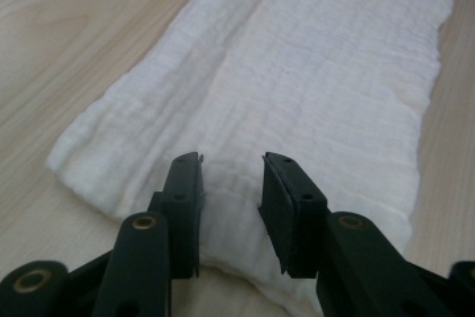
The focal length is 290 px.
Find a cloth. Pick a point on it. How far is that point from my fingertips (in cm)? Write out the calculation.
Where the fingertips would meet: at (229, 177), depth ≈ 11.4 cm
Cloth: at (322, 86), depth ≈ 15.4 cm
Ahead = object depth - fingertip depth = 15.4 - 11.4 = 4.0 cm
Right of the fingertips ≈ 5.4 cm
Down from the fingertips ≈ -4.6 cm
Distance = √(ahead² + right² + down²) = √(4.0² + 5.4² + (-4.6)²) = 8.1 cm
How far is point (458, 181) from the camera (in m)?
0.14
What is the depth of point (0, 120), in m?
0.11
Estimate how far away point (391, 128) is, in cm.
15.1
